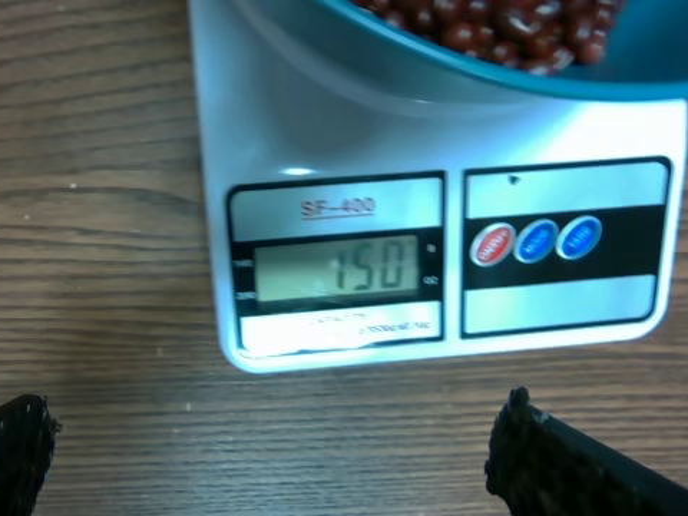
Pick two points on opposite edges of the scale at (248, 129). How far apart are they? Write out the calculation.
True size ≈ 15.4 cm
Edges: (205, 188), (686, 156)
Size in pixels = √((686 - 205)² + (188 - 156)²) = 482 px
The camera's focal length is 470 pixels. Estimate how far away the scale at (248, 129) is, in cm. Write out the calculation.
Distance = focal length · true size / size in pixels = 470 · 15.4 / 482 = 15.0 cm
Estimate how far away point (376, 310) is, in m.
0.15
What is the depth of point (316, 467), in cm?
17.3
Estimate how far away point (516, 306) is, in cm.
15.5
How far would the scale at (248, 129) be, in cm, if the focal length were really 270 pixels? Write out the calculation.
Distance = focal length · true size / size in pixels = 270 · 15.4 / 482 = 8.6 cm
